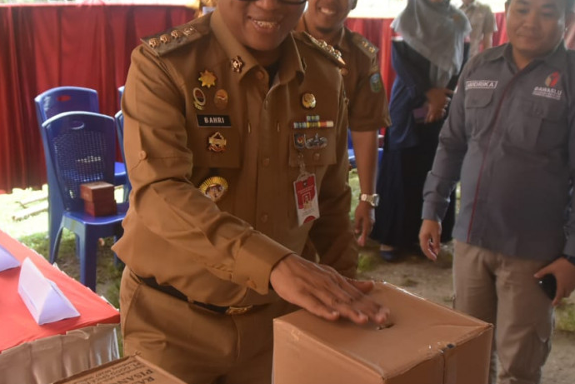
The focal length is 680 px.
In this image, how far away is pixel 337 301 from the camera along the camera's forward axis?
969 millimetres

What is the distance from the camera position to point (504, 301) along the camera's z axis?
92.0 inches

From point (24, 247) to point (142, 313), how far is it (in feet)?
2.98

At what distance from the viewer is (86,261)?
3460 millimetres

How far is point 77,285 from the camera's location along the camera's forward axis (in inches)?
79.8

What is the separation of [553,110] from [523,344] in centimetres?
78

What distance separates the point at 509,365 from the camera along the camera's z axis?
2375mm

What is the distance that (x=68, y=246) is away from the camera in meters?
4.63

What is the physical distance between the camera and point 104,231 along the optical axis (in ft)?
11.4

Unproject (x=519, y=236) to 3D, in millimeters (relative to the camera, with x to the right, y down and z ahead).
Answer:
(740, 142, 2226)

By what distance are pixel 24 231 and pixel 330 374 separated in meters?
4.36

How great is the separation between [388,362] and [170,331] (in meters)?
0.83

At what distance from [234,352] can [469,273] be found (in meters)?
1.14

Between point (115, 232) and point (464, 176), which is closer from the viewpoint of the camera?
point (464, 176)

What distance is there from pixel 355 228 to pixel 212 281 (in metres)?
0.79

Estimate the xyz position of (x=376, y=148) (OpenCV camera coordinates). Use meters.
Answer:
(0.33, -0.16, 2.55)

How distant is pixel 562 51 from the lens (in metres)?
2.17

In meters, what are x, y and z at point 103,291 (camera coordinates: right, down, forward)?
(-1.07, 0.58, 3.88)

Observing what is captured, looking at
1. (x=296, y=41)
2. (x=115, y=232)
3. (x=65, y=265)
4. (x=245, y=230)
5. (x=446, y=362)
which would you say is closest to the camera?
(x=446, y=362)

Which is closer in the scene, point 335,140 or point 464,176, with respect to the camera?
point 335,140

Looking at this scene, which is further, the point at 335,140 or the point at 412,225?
the point at 412,225

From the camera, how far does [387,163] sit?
4528 mm

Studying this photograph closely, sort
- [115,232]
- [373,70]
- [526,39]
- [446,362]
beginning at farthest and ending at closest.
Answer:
[115,232] > [373,70] > [526,39] > [446,362]
